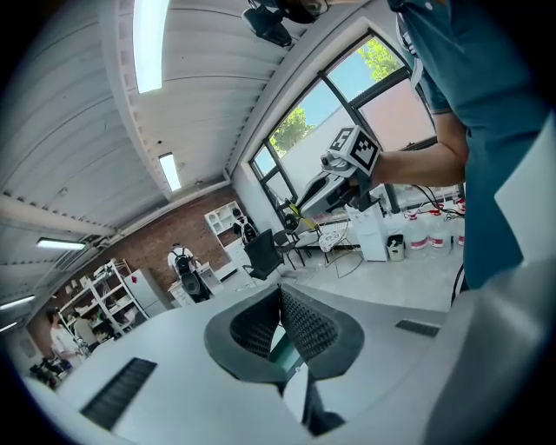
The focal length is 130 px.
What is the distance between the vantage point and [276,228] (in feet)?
13.479

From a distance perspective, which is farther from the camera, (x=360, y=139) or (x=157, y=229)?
(x=157, y=229)

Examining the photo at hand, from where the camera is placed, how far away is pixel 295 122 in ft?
7.303

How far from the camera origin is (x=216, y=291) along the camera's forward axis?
11.289 ft

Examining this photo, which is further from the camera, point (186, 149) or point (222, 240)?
point (222, 240)

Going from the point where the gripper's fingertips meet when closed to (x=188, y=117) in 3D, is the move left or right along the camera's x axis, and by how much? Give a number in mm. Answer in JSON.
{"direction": "left", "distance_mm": 1503}

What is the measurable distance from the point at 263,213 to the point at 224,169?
79.22 inches

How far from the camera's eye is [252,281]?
330.7cm

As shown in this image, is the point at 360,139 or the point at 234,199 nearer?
the point at 360,139

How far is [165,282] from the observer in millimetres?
3052

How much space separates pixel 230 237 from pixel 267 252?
2.654 m

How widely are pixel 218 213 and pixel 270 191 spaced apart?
1969 millimetres

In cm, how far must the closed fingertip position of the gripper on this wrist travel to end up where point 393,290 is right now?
176.6

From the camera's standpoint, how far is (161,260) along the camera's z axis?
314.8 cm

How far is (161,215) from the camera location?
3.378 m

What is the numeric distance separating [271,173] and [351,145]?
3.371 m

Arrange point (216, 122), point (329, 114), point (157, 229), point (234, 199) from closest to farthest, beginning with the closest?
1. point (329, 114)
2. point (216, 122)
3. point (157, 229)
4. point (234, 199)

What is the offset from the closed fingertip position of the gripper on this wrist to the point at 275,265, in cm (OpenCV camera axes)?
(-8.2, 73.8, 212.2)

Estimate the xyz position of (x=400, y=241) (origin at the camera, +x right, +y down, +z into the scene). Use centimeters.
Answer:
(165.7, 28.5, 141.7)

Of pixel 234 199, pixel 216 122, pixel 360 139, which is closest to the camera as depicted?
pixel 360 139

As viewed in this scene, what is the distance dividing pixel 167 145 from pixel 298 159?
259.6cm

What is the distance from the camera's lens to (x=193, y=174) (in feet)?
10.492

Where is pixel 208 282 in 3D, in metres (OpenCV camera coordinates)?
(-2.125, 1.870, 3.434)

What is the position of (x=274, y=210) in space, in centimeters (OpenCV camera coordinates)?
(-18.6, -30.2, 405.0)

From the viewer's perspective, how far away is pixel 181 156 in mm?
2246

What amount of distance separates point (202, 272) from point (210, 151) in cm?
335.2

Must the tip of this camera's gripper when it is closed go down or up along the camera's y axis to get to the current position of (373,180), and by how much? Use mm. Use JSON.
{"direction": "up", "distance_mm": 141}
